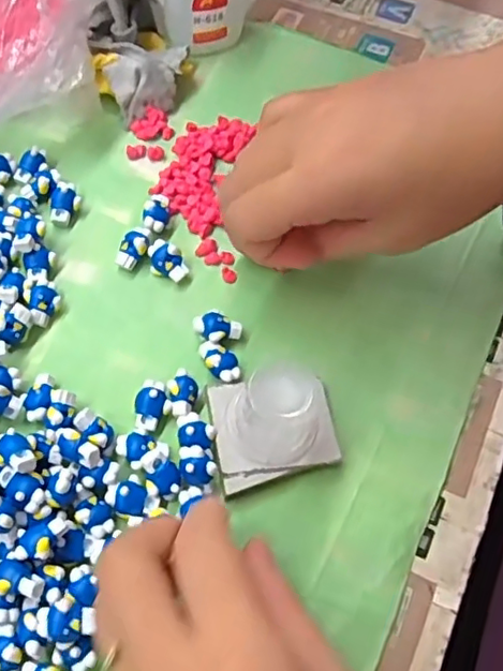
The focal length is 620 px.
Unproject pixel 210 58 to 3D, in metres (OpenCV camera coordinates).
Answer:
(-0.028, -0.160, 0.366)

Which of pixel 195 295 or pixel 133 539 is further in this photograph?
pixel 195 295

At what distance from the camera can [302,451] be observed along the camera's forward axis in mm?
263

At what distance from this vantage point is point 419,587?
254 millimetres

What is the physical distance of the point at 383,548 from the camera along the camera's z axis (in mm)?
256

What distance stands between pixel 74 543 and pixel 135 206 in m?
0.173

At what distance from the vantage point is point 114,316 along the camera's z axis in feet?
0.945

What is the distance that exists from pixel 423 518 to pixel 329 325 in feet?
0.303

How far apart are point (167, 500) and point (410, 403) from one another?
11.5cm

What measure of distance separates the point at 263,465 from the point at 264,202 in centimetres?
10.6

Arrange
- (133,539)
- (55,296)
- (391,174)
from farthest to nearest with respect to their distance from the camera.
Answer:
(55,296)
(391,174)
(133,539)

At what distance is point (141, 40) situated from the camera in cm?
36.4

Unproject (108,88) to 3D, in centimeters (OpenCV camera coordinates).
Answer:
(-8.0, -13.4, 33.3)

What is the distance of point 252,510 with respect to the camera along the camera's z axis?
0.257 m

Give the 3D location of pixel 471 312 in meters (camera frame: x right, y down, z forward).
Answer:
(0.096, -0.010, 0.311)

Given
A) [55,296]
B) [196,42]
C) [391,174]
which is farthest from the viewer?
[196,42]

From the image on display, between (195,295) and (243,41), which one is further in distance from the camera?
(243,41)

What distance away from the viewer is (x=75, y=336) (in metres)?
0.280

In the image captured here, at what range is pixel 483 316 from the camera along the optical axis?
311mm

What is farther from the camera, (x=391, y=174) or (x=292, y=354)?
(x=292, y=354)

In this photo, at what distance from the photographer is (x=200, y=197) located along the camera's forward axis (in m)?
0.320

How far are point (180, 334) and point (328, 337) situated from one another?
68mm

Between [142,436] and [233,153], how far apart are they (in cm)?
16.3
